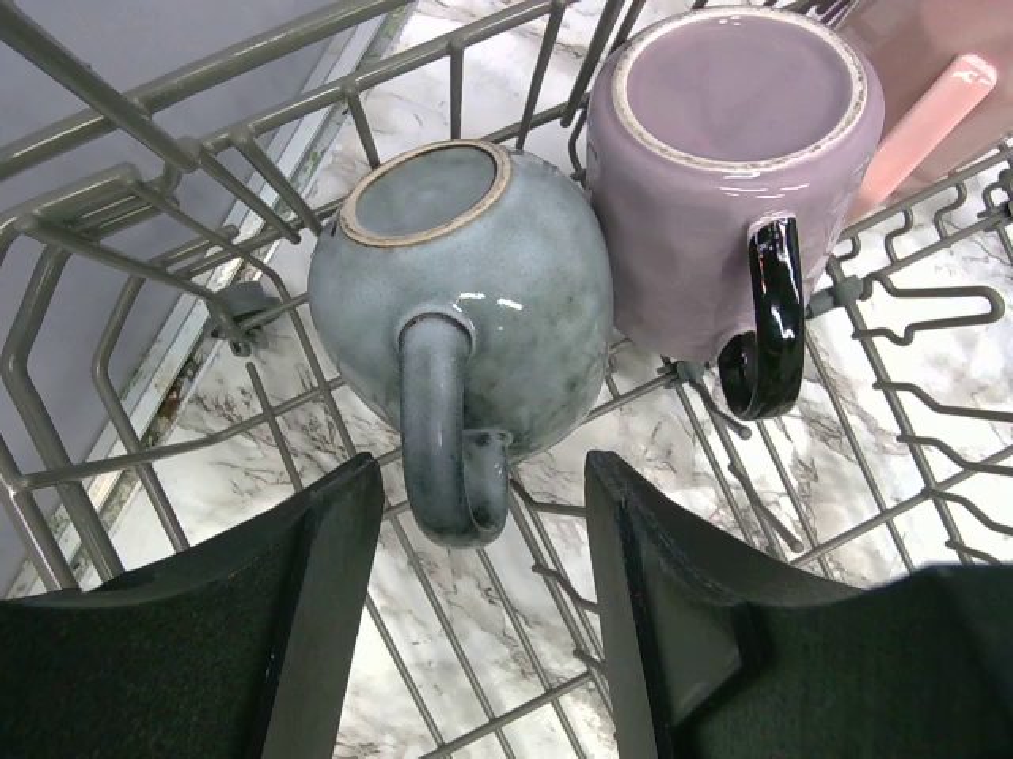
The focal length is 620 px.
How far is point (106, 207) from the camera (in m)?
0.16
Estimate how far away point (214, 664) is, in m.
0.06
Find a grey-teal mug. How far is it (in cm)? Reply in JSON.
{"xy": [477, 269], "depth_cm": 15.9}
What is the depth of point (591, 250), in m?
0.18
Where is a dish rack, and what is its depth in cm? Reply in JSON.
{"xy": [83, 125], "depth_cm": 11.9}
